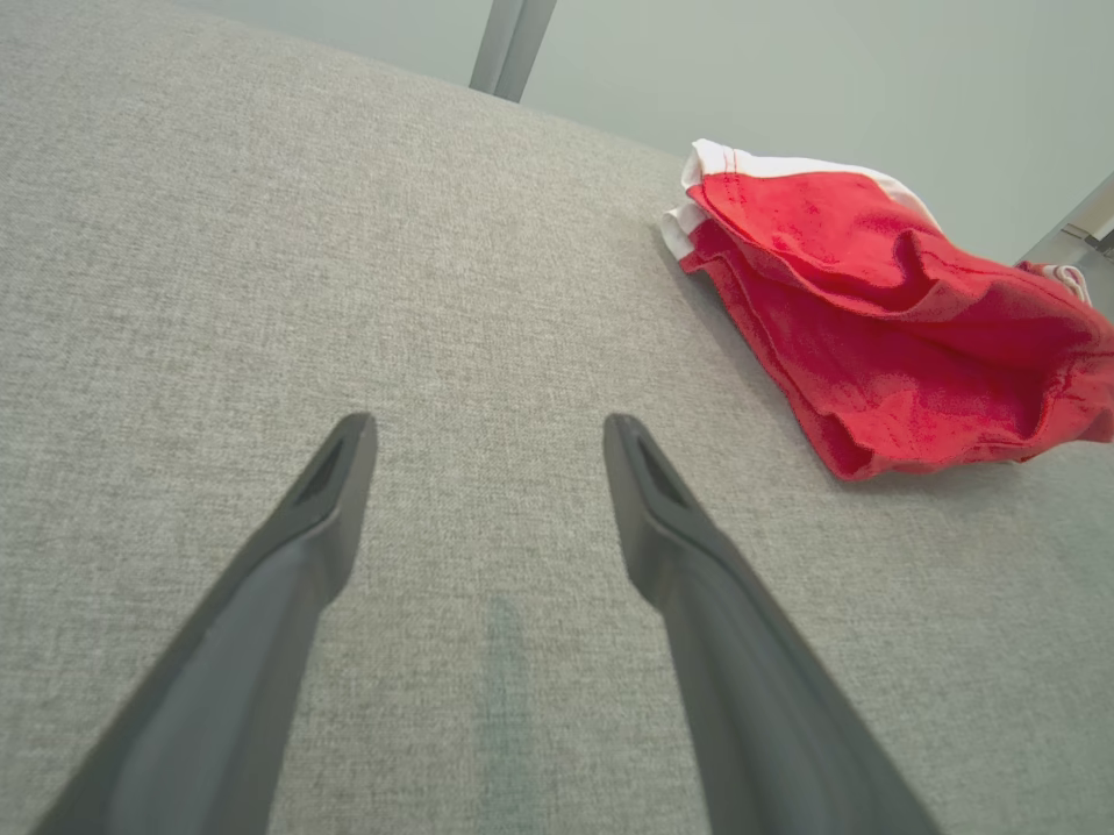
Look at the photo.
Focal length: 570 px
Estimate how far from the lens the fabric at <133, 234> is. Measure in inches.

6.8in

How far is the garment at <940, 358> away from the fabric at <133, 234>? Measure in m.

0.303m

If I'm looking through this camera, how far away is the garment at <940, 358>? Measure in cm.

22.7cm

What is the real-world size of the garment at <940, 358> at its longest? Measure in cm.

17.3cm

